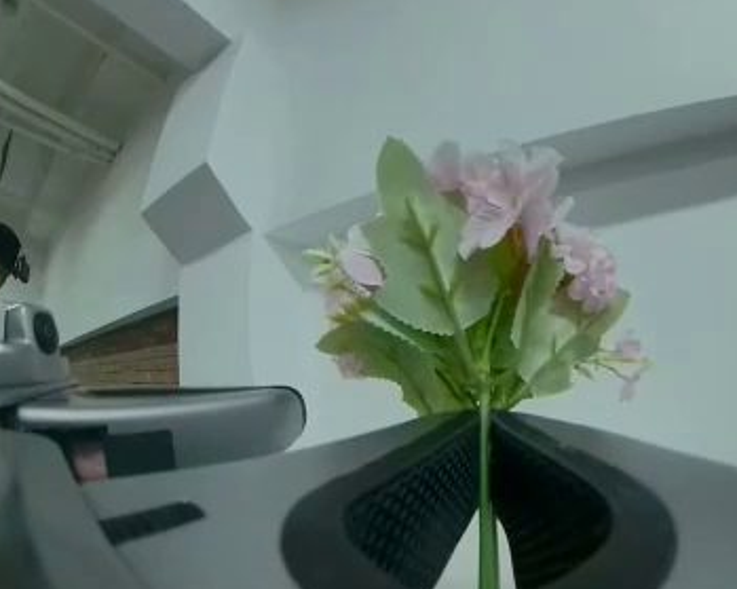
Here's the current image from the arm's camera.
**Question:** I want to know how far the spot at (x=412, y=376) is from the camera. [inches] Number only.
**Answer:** 4.9

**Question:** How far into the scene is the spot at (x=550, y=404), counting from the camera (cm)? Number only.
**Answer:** 53.8

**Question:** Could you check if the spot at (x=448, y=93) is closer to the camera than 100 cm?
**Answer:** yes

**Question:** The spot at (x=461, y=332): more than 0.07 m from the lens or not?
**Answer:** yes

